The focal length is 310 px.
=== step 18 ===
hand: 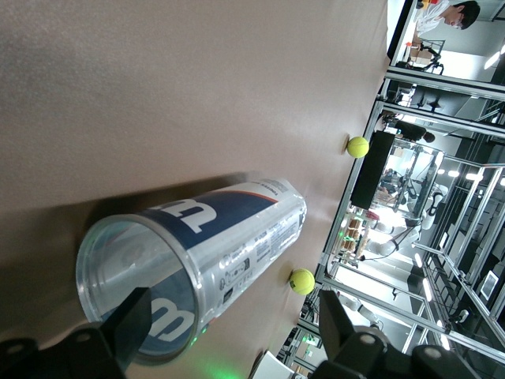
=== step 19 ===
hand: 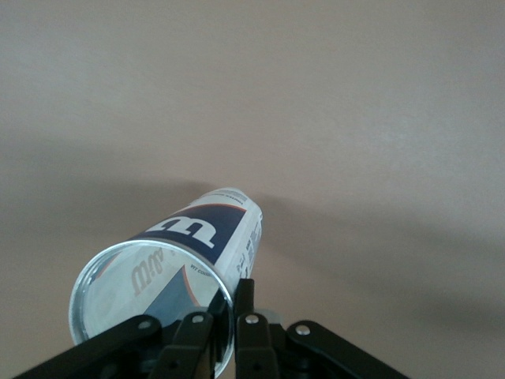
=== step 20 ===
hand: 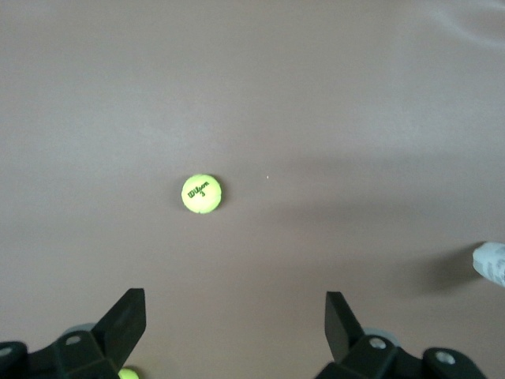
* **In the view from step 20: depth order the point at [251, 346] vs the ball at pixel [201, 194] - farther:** the point at [251, 346]
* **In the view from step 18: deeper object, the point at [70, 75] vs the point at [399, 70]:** the point at [399, 70]
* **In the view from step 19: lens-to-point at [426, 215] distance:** 42.3cm
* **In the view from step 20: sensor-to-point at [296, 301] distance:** 61.2cm
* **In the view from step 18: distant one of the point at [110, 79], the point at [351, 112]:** the point at [351, 112]
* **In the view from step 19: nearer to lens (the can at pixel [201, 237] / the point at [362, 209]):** the can at pixel [201, 237]
